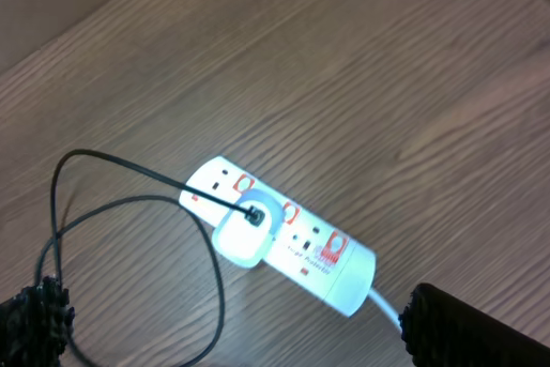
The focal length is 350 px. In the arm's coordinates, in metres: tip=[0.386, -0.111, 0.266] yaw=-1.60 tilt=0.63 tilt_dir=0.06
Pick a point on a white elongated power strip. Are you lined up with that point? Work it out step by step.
White elongated power strip: at (316, 254)
Spot straight below the gripper: (260, 261)
Offset right in the image ≈ 0.053 m
Offset up in the image ≈ 0.006 m
Image right, in the arm's axes = (cos(yaw), sin(yaw)) = (cos(-1.60), sin(-1.60)) = (-0.029, -1.000)
Image up, in the arm's axes = (-sin(yaw), cos(yaw)) = (1.000, -0.029)
Move = offset right × image right + offset up × image up = 0.053 × (-0.029, -1.000) + 0.006 × (1.000, -0.029) = (0.004, -0.053) m
Target = tip + move = (0.386, -0.111) + (0.004, -0.053) = (0.390, -0.164) m
Distance to move = √(0.004² + (-0.053)²) = 0.053 m
Lined up (within 0.02 m)? 0.053 ≥ 0.02, so no
